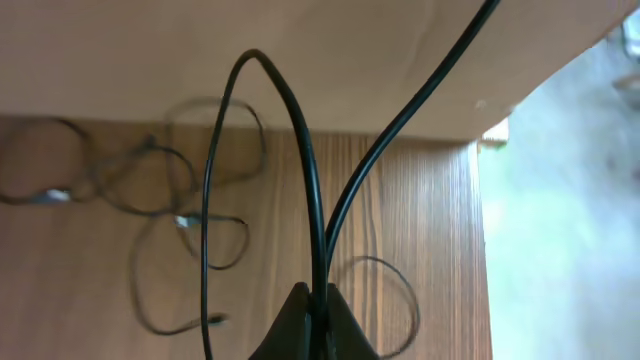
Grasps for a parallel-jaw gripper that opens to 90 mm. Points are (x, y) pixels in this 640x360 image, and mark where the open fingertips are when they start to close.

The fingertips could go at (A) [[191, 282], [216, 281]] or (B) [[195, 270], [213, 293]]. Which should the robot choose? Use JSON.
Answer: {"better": "A", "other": "slips"}

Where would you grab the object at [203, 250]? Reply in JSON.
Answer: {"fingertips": [[193, 282], [215, 281]]}

